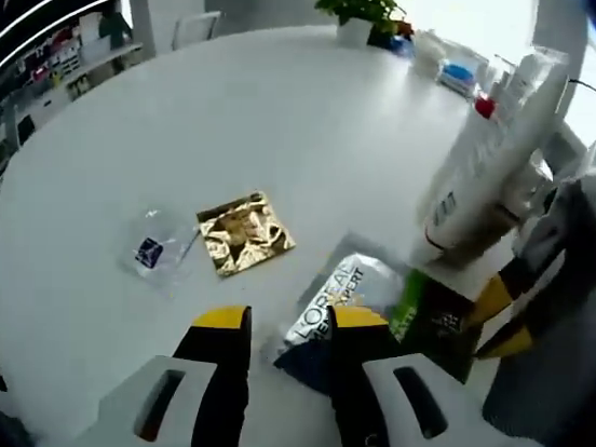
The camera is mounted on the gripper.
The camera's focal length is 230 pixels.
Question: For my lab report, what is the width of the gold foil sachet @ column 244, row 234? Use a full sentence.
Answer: From the image, the width of the gold foil sachet @ column 244, row 234 is estimated at 6.3 cm.

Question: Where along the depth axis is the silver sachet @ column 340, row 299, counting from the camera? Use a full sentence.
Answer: Along the camera's viewing axis, the silver sachet @ column 340, row 299 is 14.6 cm out.

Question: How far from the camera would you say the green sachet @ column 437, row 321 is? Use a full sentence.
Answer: From the viewpoint of this photo, the green sachet @ column 437, row 321 is 12.7 cm away.

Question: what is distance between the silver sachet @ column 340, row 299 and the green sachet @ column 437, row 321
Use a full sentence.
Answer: Going straight from the silver sachet @ column 340, row 299 to the green sachet @ column 437, row 321 covers 8.2 cm.

